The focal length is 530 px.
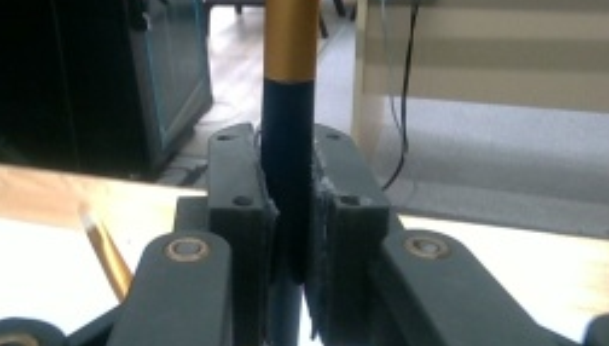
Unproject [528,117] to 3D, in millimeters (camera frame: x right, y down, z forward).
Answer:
(872, -218, 2202)

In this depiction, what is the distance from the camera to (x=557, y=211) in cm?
162.5

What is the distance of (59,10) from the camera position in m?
1.203

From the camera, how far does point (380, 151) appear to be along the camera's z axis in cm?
183.9

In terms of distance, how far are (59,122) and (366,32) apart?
84.1cm

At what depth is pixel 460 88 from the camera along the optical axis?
4.700 ft

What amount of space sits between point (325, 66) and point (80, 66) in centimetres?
165.1

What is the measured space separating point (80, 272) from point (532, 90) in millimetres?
1327

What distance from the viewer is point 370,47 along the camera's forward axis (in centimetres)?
143.0

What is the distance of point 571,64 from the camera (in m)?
1.351

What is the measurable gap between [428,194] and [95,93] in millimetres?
1050

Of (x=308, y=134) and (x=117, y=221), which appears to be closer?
(x=308, y=134)

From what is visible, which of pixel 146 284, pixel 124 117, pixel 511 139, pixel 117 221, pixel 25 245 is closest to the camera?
pixel 146 284

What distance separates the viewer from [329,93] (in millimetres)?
2459

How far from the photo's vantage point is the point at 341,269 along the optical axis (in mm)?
84

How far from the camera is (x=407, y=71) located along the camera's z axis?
4.641 feet

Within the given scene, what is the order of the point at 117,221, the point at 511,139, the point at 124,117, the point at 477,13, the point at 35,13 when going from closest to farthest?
the point at 117,221, the point at 35,13, the point at 477,13, the point at 124,117, the point at 511,139

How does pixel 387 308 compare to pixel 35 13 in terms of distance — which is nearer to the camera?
pixel 387 308

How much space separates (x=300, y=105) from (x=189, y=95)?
1917 millimetres

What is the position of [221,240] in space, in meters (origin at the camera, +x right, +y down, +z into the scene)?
(-0.012, 0.010, 0.077)

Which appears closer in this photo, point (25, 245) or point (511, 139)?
point (25, 245)

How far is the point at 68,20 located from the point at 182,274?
134.4 cm

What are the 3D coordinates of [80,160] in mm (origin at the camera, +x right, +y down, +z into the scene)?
(-622, -34, 1400)
